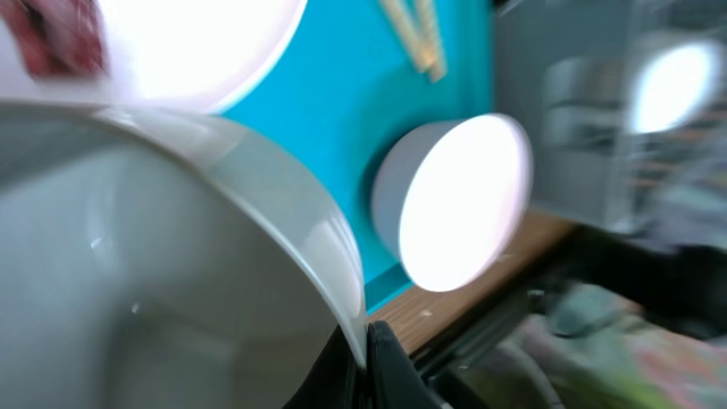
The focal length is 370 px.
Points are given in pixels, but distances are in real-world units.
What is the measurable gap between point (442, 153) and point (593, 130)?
10.1cm

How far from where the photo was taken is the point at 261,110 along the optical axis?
7.49 inches

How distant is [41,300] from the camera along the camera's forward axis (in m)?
0.110

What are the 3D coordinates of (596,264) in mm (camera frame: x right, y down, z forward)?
(254, 64, 400)

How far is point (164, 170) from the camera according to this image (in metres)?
0.119

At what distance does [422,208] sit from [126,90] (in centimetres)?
18.6

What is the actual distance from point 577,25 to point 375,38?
0.408 feet

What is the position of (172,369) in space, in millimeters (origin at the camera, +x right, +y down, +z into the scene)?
(-70, 60, 134)

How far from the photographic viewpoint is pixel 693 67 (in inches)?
8.41

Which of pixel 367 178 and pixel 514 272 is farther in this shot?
pixel 514 272

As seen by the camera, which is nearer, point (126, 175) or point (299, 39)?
point (126, 175)

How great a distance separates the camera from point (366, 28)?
207 millimetres

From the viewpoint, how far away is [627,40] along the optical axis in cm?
20.5

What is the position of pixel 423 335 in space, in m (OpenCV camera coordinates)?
(0.054, 0.119, 0.338)

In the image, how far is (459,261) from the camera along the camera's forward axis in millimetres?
276

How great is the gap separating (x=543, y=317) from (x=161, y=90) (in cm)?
46.2

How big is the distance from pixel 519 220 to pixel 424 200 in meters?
0.151

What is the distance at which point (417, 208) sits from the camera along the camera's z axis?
0.262 m

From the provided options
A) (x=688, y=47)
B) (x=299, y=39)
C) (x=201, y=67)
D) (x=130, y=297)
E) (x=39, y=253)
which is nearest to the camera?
(x=39, y=253)

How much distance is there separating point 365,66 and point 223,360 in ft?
0.550

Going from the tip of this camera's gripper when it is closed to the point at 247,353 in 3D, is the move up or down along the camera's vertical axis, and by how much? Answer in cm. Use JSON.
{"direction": "down", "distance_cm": 2.3}

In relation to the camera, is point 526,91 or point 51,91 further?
point 526,91

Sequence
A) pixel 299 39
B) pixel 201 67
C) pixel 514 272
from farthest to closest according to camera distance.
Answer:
1. pixel 514 272
2. pixel 299 39
3. pixel 201 67

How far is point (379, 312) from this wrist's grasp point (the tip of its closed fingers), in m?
0.207

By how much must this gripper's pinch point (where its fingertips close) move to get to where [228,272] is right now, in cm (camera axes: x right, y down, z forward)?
(-5.0, -0.9, 4.3)

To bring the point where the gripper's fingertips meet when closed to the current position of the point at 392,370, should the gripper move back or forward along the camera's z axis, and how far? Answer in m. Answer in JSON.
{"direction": "back", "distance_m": 0.029}

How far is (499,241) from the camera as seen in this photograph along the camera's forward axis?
10.99 inches
